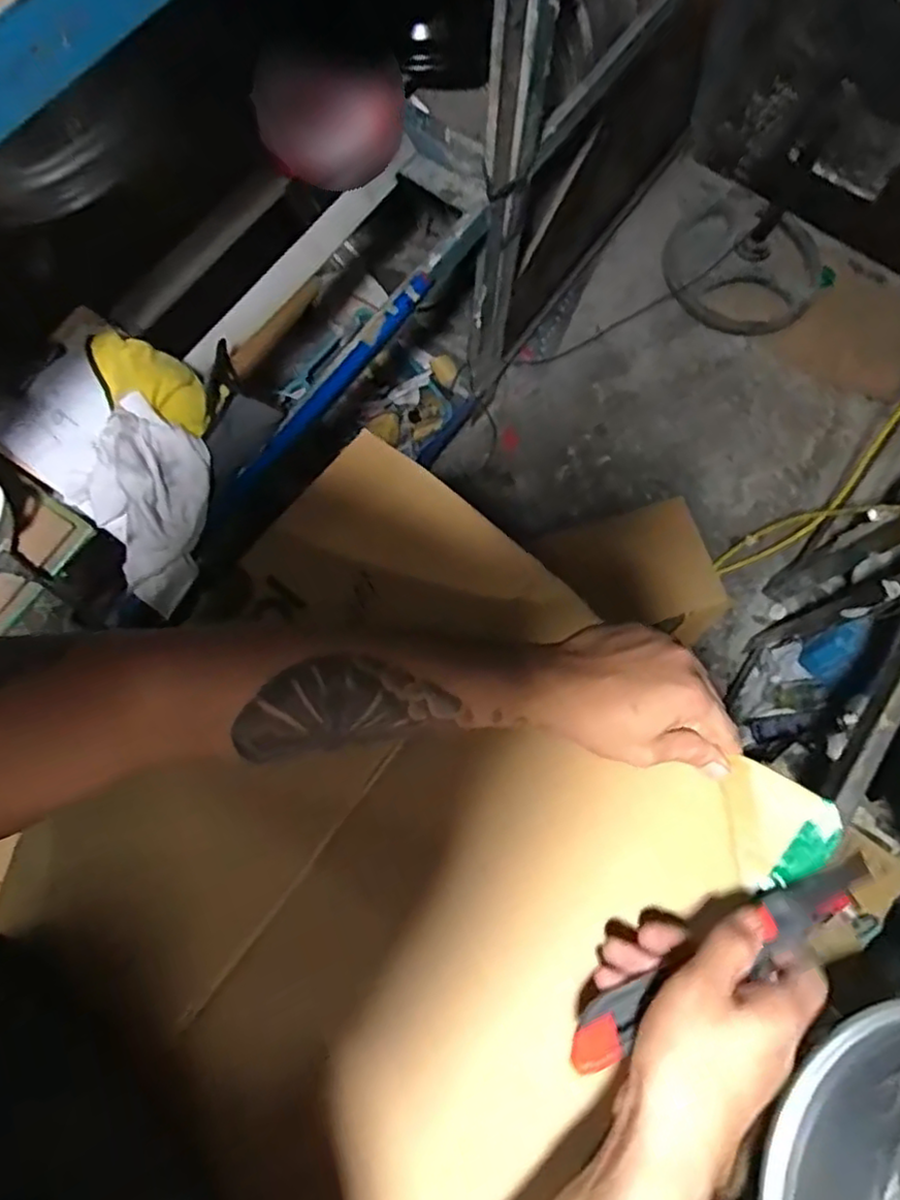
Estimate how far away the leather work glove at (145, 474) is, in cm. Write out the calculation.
Edges: (150, 346), (139, 602)
Physical span ≈ 32.6 cm
Span in pixels = √((150 - 139)² + (602 - 346)²) = 256 px
Focal length ≈ 670 px
Distance from the camera = focal length · physical span / span in pixels = 670 · 32.6 / 256 = 85.3 cm
